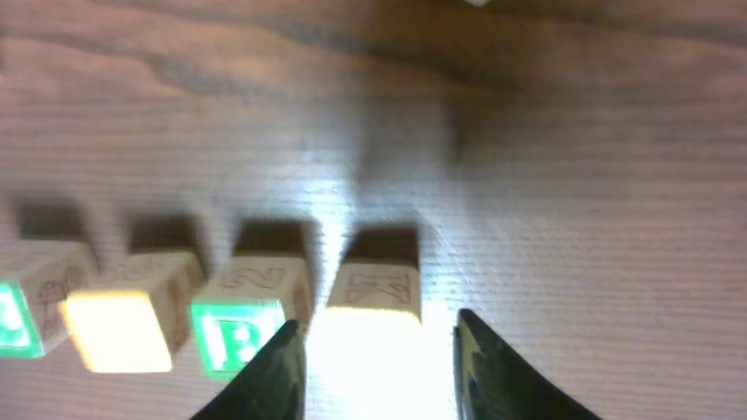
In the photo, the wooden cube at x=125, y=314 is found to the left of the gripper.
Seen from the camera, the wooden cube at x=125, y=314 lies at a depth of 11.8 centimeters.
